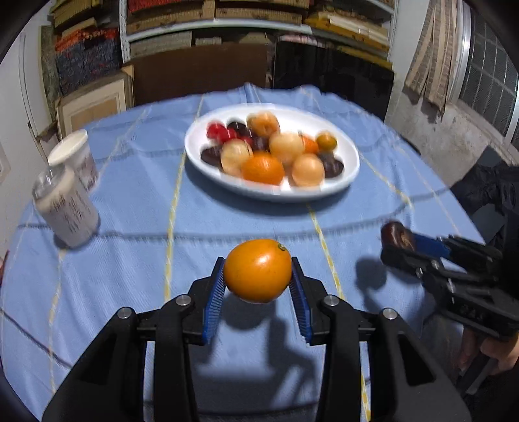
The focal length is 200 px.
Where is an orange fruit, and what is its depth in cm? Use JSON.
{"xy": [257, 269], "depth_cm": 9.5}
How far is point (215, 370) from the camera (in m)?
0.118
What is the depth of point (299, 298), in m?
0.087
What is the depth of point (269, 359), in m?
0.127
